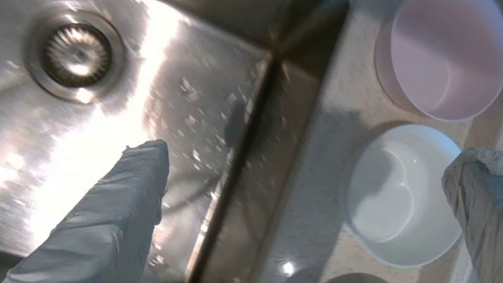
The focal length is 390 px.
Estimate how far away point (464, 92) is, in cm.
36.2
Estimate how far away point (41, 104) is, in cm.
49.2
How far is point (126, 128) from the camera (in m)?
0.513
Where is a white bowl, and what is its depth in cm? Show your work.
Position in the image: (395, 209)
Edges: (399, 126), (400, 267)
Span in the image = √((400 - 399)² + (267 - 126)²) = 141 px
Real span ≈ 13.1 cm
Distance = focal length · real span / span in the image = 390 · 13.1 / 141 = 36.2 cm
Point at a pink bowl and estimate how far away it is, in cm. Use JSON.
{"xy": [443, 39], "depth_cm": 36.1}
